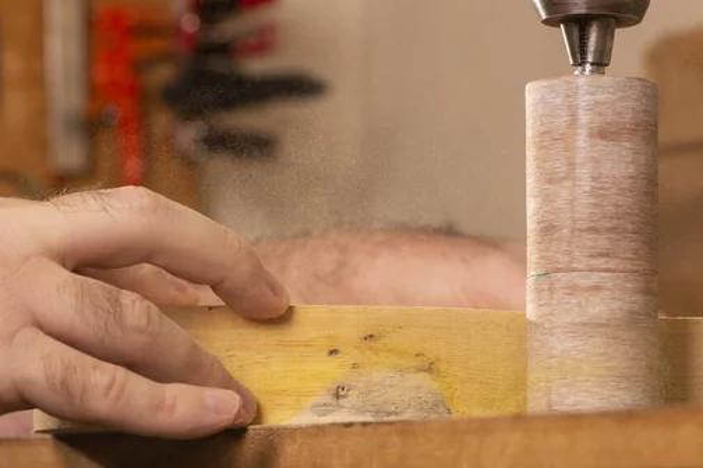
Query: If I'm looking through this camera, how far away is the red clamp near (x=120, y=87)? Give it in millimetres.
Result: 1554 mm, roughly.
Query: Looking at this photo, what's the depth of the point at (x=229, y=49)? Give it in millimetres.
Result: Depth: 1476 mm.
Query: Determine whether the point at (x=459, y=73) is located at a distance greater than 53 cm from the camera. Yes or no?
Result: yes
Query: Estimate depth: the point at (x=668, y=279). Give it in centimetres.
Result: 78.6 cm or so.
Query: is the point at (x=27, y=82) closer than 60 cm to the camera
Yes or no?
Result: no
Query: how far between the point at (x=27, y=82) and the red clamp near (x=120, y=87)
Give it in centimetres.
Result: ~7.8 cm
